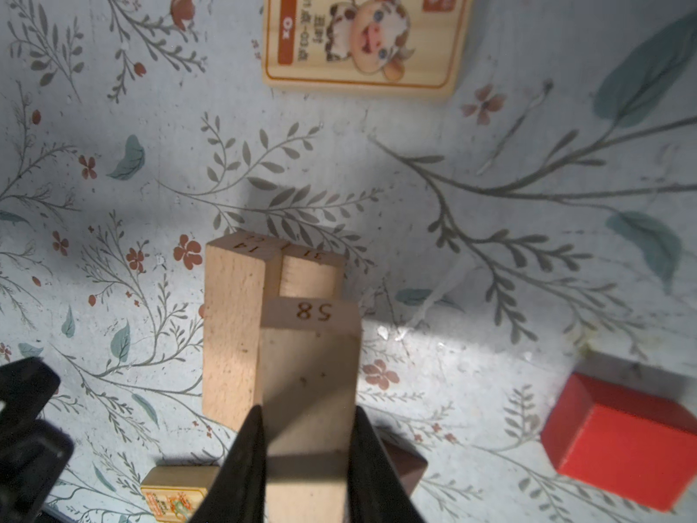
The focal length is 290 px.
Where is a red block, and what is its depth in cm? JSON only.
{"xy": [624, 440], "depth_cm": 8.9}
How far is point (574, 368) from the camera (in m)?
0.10
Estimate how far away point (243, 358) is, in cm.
11.3
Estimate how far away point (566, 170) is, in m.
0.09
